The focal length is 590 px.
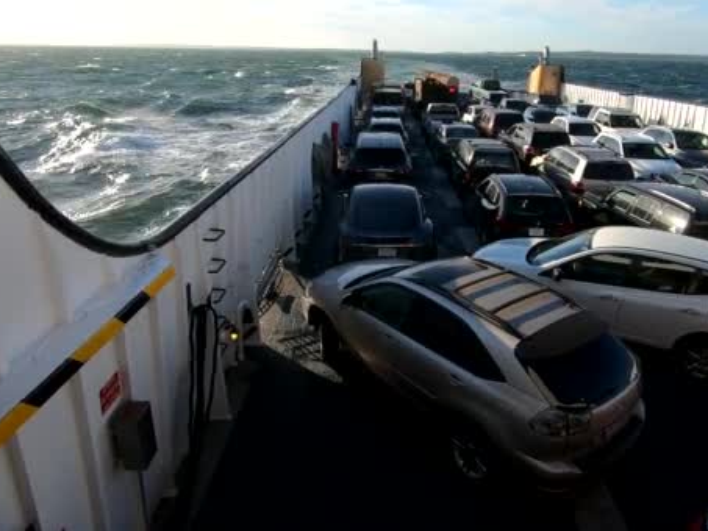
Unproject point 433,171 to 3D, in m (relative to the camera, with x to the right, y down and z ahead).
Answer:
(2.61, -3.08, 19.03)

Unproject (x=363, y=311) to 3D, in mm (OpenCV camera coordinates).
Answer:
(102, 476, 6093)

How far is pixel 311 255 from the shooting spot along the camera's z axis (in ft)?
35.3

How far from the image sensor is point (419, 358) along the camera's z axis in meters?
5.29

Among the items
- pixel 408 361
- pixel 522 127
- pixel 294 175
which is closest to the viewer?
pixel 408 361

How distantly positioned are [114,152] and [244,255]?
23.5 metres

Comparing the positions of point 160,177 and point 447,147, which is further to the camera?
point 160,177

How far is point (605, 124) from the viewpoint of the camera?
72.7 ft

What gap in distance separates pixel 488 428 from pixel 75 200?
19657 mm

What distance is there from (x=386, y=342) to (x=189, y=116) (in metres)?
41.9

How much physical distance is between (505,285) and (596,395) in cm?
133

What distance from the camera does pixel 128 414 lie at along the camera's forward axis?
4.02m

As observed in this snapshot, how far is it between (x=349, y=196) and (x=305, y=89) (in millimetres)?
66085

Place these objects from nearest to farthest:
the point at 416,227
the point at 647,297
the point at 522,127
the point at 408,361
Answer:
1. the point at 408,361
2. the point at 647,297
3. the point at 416,227
4. the point at 522,127

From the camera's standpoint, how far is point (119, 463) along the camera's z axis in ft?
13.3

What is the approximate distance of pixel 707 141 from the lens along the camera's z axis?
17.8 metres

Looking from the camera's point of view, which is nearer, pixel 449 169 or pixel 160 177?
pixel 449 169

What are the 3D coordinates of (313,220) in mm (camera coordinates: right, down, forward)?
(-849, -947, 12630)

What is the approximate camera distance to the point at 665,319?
6.49 m

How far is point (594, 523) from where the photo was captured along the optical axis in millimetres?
4600

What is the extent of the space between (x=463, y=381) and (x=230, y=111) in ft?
151

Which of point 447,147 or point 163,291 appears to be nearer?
point 163,291

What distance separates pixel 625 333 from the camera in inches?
268
